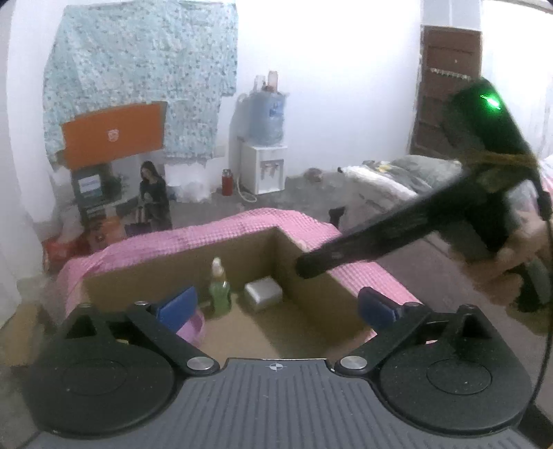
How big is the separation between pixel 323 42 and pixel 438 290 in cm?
204.5

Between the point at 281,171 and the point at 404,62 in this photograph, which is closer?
the point at 281,171

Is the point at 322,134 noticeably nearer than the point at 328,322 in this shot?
No

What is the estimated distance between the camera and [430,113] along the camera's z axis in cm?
247.3

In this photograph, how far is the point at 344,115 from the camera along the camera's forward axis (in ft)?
7.158

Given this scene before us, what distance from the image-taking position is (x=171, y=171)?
167.3 cm

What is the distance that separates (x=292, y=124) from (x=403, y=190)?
1.507 metres

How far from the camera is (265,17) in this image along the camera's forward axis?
1.426 m

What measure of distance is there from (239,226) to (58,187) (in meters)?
1.527

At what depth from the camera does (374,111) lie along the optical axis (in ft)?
7.647

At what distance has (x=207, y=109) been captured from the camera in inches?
62.91

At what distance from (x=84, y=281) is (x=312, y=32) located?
86.88 inches

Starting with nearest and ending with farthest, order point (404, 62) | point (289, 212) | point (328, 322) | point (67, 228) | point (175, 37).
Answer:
1. point (328, 322)
2. point (289, 212)
3. point (67, 228)
4. point (175, 37)
5. point (404, 62)

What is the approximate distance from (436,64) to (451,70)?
0.702ft

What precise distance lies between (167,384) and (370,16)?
2.855m

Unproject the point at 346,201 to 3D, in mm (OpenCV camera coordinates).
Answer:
(236, -91, 883)

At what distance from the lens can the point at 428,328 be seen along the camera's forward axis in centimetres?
7.8

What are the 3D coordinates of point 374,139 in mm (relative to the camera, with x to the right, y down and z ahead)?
(1019, -947, 2514)

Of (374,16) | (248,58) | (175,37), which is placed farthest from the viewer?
(374,16)

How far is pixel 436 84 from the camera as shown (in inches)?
88.75

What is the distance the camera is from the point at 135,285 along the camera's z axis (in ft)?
1.032

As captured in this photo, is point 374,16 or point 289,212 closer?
point 289,212

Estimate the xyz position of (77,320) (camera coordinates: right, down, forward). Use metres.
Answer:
(-0.073, 0.034, 0.068)
